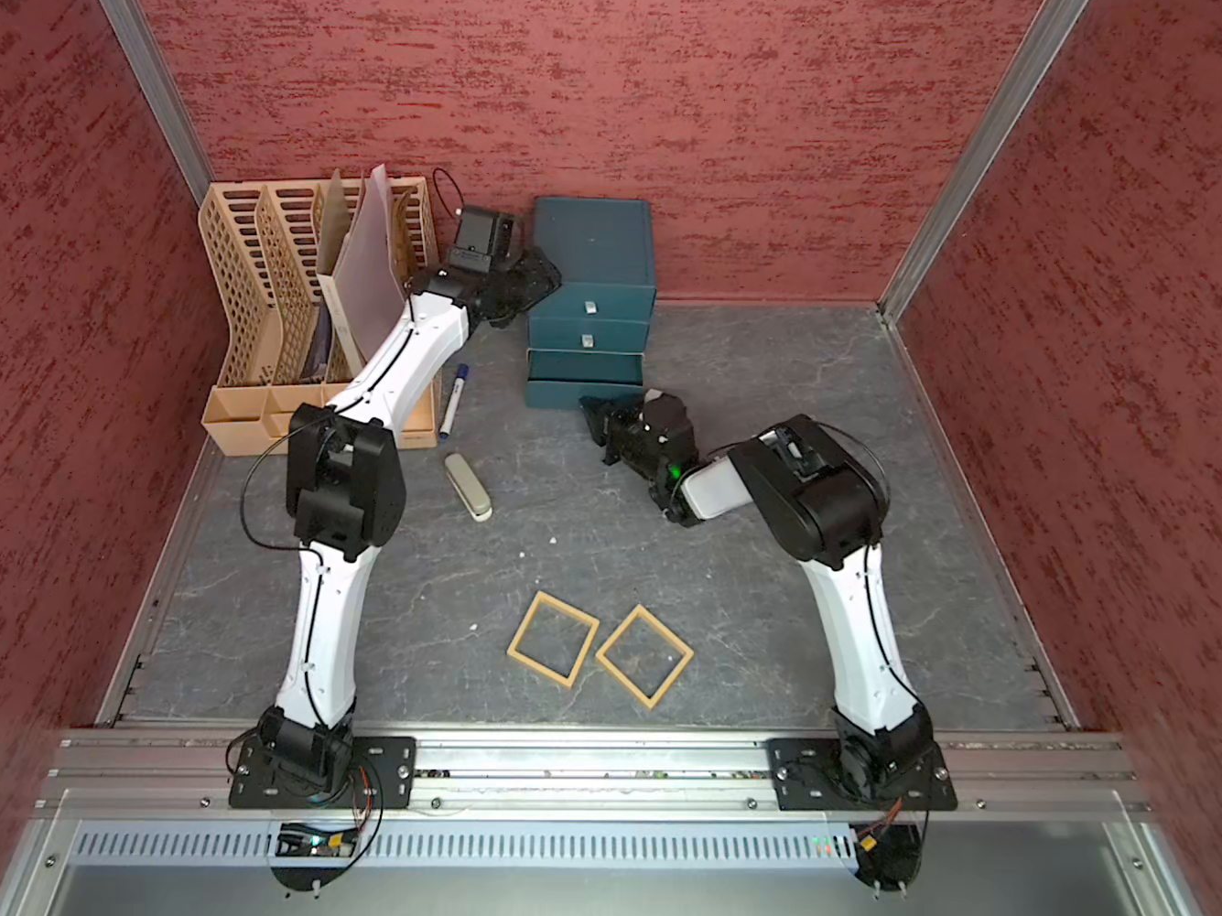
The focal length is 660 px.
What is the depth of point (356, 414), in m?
0.587
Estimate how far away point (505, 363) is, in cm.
114.4
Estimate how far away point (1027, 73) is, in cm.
90.7
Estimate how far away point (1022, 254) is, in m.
0.936
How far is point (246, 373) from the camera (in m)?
1.105
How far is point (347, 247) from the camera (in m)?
0.868
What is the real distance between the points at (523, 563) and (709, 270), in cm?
63.5
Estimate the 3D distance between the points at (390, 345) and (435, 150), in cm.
48.6
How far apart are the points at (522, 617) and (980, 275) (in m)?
0.869
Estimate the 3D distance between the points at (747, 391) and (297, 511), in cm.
76.9
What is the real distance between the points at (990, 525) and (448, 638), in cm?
82.7
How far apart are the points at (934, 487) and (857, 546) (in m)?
0.480
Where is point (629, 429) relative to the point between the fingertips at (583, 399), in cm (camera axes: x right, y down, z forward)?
6.0, 3.8, -10.3
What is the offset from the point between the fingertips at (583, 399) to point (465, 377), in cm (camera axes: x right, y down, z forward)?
-19.6, -3.4, 6.9
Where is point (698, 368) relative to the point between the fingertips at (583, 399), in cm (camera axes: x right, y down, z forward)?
20.4, -4.9, 9.3
